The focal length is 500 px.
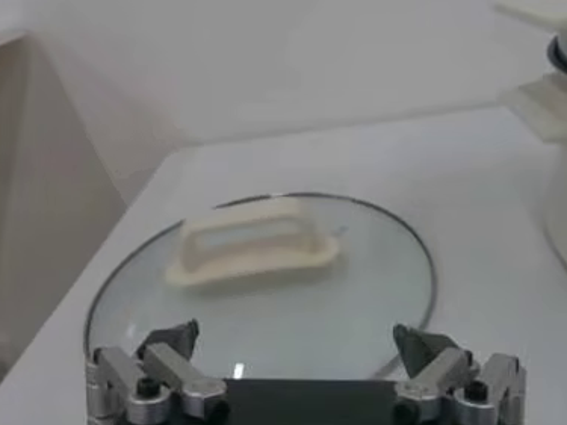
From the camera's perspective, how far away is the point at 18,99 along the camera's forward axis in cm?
72.9

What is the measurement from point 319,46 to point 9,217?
596 millimetres

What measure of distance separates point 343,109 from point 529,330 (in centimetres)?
42.1

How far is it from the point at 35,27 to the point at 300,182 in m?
0.435

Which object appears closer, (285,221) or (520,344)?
(520,344)

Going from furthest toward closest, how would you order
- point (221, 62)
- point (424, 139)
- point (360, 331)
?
point (221, 62), point (424, 139), point (360, 331)

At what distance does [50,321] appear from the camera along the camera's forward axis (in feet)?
1.395

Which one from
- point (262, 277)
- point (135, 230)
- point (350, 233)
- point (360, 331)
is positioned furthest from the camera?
point (135, 230)

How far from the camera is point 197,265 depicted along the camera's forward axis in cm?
39.1

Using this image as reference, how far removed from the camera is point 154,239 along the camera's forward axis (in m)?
0.505

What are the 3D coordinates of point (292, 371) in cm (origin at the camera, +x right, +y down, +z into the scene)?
(0.6, 10.6, 33.3)

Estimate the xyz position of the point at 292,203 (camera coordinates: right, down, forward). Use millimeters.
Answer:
(7, -7, 378)

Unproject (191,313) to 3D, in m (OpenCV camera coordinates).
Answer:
(-0.073, 0.080, 0.393)

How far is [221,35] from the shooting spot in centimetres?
64.8

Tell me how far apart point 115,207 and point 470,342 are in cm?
63.0

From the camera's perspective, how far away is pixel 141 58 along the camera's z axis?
67.6 cm

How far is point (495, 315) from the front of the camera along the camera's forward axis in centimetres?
34.1

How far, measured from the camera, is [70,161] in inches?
30.38

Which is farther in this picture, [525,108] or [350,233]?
[350,233]

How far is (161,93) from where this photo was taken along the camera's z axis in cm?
69.7

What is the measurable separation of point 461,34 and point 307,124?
0.225 metres

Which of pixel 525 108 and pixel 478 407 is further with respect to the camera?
pixel 525 108

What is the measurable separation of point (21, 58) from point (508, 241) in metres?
0.673
